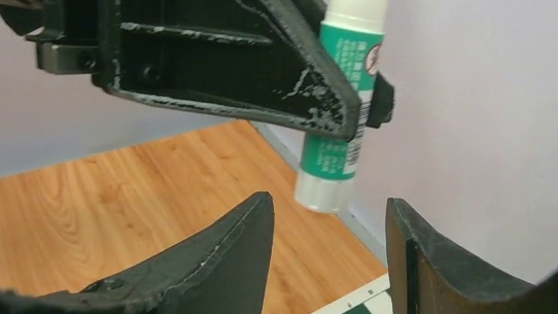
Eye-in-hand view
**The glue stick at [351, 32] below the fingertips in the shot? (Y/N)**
N

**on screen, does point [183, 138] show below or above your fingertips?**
above

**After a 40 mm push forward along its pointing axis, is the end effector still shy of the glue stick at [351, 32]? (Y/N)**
N

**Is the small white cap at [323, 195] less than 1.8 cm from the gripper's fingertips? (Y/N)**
Y

